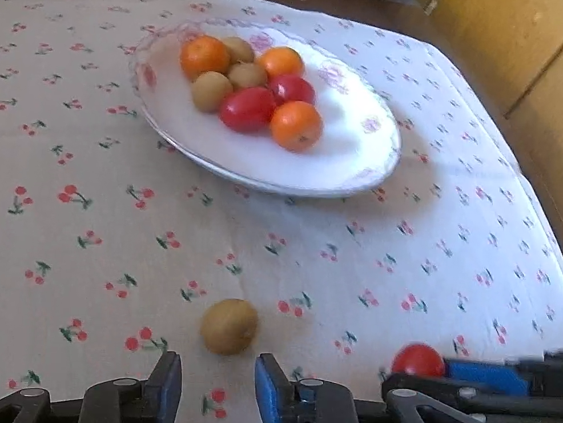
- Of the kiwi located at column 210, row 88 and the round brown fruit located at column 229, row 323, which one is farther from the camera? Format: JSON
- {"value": "kiwi"}
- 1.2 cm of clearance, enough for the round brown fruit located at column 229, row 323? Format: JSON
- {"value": false}
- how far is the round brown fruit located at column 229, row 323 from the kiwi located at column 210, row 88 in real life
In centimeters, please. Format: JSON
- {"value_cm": 15}
